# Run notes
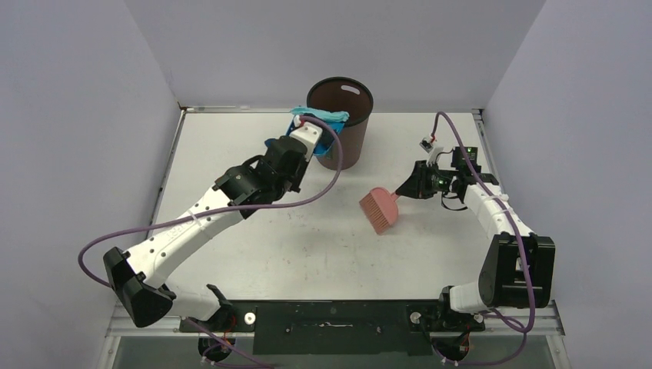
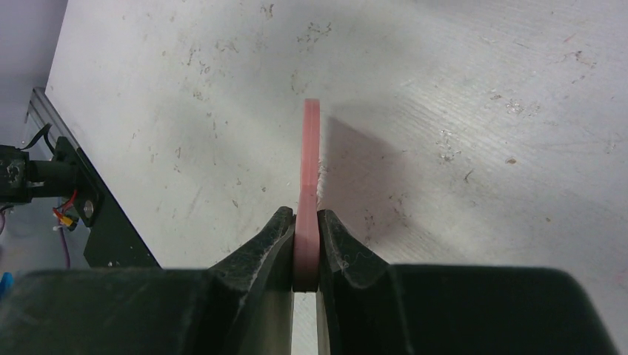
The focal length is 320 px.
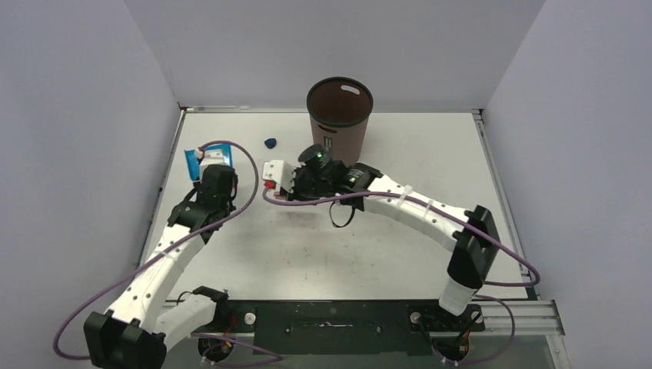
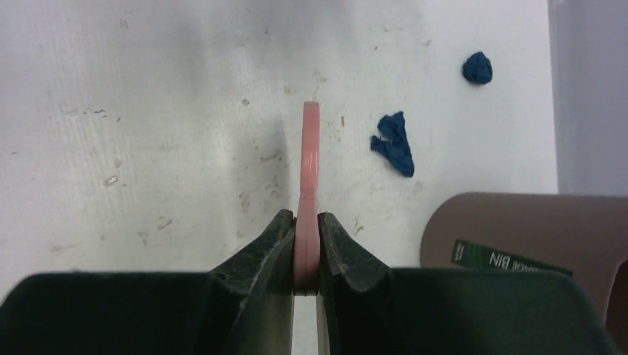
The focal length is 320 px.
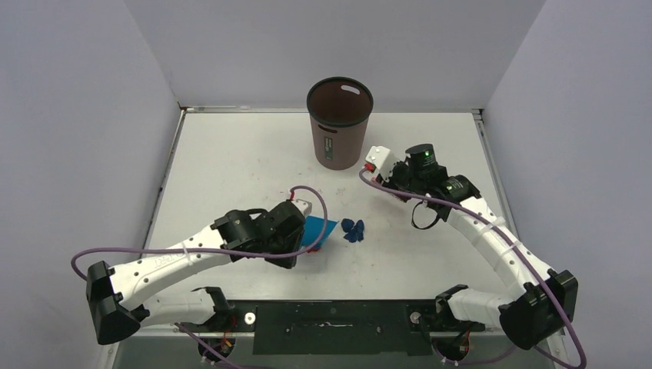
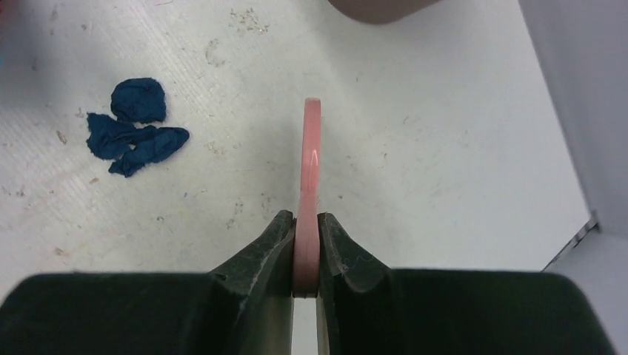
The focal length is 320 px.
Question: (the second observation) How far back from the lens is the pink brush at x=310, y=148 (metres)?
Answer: 0.174 meters

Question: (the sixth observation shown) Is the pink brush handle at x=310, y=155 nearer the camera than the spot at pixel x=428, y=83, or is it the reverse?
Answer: the pink brush handle at x=310, y=155

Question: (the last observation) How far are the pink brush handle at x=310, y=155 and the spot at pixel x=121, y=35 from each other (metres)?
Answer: 0.220 meters

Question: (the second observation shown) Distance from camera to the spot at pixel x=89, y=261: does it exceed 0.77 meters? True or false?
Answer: false

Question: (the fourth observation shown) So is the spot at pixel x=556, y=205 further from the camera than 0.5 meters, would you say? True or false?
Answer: false

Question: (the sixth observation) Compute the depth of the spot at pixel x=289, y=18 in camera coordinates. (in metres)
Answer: 0.322 meters

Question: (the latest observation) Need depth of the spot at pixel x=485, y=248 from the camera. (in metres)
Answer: 0.454 meters

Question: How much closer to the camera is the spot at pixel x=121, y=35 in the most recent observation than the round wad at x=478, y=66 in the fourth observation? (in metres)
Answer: 0.143 meters

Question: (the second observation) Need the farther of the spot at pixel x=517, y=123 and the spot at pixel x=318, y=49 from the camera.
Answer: the spot at pixel x=318, y=49

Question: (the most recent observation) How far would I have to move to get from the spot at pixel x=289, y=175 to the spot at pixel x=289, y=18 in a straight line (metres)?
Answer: 0.159 meters

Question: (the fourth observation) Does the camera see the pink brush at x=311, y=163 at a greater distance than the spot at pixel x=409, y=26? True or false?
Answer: false

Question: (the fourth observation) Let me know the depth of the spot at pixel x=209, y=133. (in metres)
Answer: 0.318 meters

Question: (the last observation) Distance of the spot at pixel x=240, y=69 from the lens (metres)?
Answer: 0.309 meters

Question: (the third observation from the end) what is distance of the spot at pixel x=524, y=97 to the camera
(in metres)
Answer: 0.462 meters

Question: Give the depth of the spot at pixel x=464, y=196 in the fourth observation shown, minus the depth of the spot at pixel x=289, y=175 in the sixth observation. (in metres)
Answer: 0.066 meters

